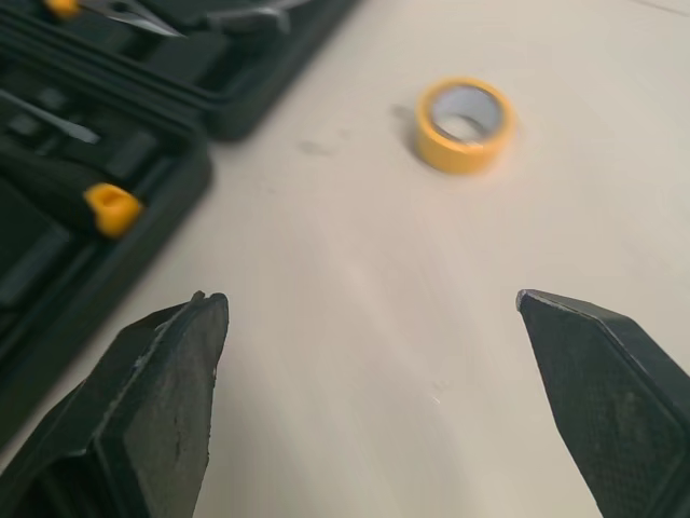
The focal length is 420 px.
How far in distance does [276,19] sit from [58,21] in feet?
0.403

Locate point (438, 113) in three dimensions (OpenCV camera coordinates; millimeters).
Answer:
(48, -74, 214)

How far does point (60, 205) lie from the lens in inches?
7.14

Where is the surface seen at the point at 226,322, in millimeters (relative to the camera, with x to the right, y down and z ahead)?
(-29, 15, 104)

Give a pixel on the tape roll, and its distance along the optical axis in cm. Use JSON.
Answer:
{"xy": [464, 124], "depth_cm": 21.5}

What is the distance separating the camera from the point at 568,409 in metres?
0.079

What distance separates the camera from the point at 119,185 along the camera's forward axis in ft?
0.606

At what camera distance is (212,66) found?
0.214 m

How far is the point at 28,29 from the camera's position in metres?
0.223

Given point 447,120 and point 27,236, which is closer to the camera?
point 27,236

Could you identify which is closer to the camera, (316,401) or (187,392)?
(187,392)

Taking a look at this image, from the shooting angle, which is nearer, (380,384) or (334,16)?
(380,384)

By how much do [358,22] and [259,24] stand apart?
0.200 ft

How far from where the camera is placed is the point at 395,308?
0.570ft

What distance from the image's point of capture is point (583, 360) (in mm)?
74

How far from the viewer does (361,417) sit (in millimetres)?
155

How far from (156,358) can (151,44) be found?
218 mm

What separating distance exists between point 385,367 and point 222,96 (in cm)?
14.4
